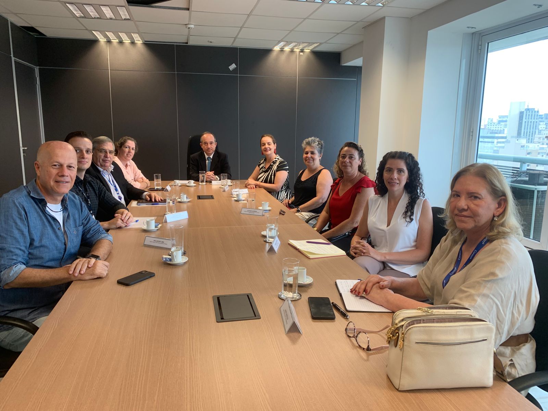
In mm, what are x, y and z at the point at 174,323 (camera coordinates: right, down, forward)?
(-361, 430, 1392)

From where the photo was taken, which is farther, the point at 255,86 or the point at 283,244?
the point at 255,86

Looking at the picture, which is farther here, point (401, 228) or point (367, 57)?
point (367, 57)

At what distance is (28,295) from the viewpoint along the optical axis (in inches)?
74.4

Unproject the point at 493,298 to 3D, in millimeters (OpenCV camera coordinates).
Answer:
(742, 315, 1294)

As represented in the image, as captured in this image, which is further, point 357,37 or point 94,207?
point 357,37

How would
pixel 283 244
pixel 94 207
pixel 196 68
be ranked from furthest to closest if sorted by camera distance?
pixel 196 68
pixel 94 207
pixel 283 244

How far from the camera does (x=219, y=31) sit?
6160mm

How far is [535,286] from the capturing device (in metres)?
1.33

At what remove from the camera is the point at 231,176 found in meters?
6.13

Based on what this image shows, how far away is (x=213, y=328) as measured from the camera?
1360 mm

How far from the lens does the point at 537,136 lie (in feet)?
13.3

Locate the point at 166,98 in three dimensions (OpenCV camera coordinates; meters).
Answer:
(-2.02, -2.00, 7.18)

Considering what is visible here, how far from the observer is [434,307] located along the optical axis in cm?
112

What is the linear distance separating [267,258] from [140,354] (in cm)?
103

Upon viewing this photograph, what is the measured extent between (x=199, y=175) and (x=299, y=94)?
312 cm

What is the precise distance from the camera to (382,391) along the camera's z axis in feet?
3.47

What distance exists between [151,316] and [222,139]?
20.8ft

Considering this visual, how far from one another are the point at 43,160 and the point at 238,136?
18.7ft

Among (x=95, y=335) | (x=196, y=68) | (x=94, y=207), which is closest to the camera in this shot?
(x=95, y=335)

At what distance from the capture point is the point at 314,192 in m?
4.44

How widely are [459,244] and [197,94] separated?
6457mm

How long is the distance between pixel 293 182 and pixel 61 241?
6.69 m
